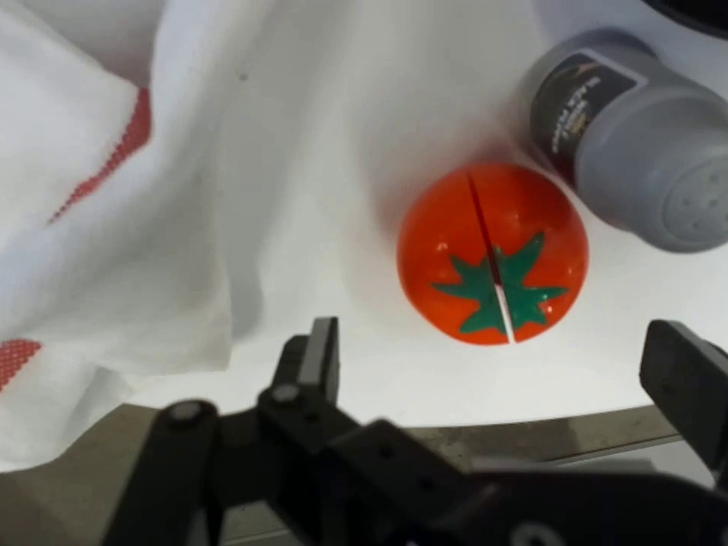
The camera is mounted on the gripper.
Tell me the distance from the viewpoint to the spot at [29, 371]. [centimetres] Roughly is fine. Say it as you would aloud.
Answer:
eighteen centimetres
What distance is the spot at [618, 168] from the camera at? [centimetres] Roughly is fine. Say it as you would aloud.
Answer:
twelve centimetres
Find the depth of the spot at [297, 238]. [centimetres] Roughly is fine. Say it as you would aloud.
Answer:
twenty centimetres
Depth estimate for the spot at [642, 131], please. [centimetres] Roughly is fine. Say it as you would aloud.
Answer:
twelve centimetres
Now determine: the spot at [99, 74] or the spot at [36, 484], which is farther from the camera?
Answer:
the spot at [36, 484]
The spot at [171, 199] is how far from the camera? [centimetres] Roughly is fine. Say it as you would aloud.
Answer:
eleven centimetres
Please estimate how far the spot at [99, 74] lies from the spot at [171, 199]. [centimetres] Roughly is fine. Say it as you would aloud.
Answer:
four centimetres
